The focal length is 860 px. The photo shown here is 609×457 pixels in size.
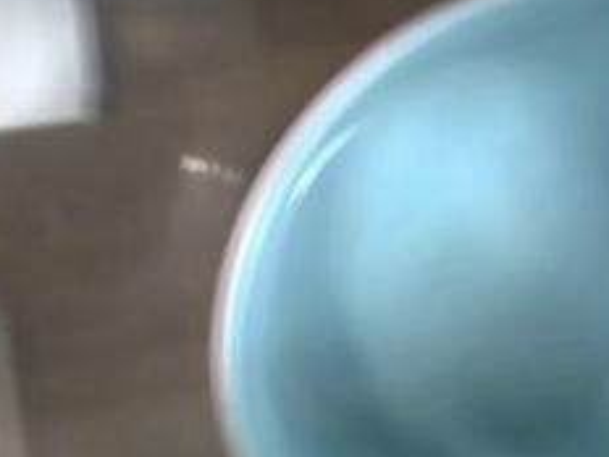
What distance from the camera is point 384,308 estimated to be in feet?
0.630

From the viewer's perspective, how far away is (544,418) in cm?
20.1

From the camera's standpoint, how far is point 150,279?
0.196 metres

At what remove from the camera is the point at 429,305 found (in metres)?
0.195

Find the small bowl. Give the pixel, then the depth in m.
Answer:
(570, 305), 0.201 m

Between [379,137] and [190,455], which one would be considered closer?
[379,137]

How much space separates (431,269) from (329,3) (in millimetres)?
61

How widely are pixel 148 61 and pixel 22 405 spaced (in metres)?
0.086

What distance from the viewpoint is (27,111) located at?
0.182 meters

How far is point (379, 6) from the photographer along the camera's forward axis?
19.6 centimetres

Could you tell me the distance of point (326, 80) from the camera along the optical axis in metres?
0.196

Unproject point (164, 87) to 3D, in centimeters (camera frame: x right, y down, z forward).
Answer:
(-3.1, -3.1, 18.8)

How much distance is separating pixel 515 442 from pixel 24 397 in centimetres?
11.3

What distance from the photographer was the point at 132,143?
0.189 metres

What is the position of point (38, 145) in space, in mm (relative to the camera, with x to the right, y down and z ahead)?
(-59, -19, 184)

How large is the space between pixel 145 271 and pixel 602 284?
3.95 inches
